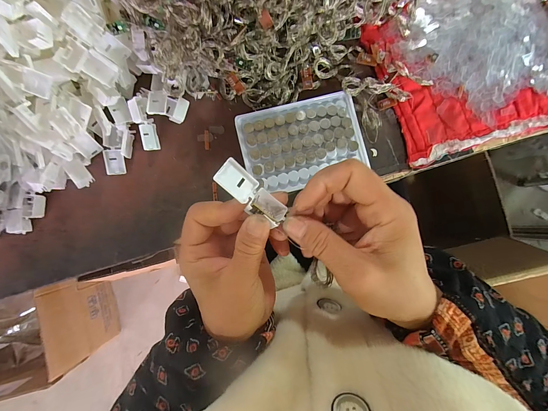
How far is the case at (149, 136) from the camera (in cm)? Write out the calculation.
Edges: (146, 122), (152, 150)
Actual span ≈ 3.2 cm
Span in the image = √((152 - 146)² + (150 - 122)²) = 29 px
Focal length ≈ 270 px
Distance = focal length · actual span / span in the image = 270 · 3.2 / 29 = 29.8 cm
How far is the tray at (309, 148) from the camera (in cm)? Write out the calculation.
Edges: (243, 158), (361, 130)
Actual span ≈ 13.4 cm
Span in the image = √((361 - 243)² + (158 - 130)²) = 121 px
Distance = focal length · actual span / span in the image = 270 · 13.4 / 121 = 29.9 cm
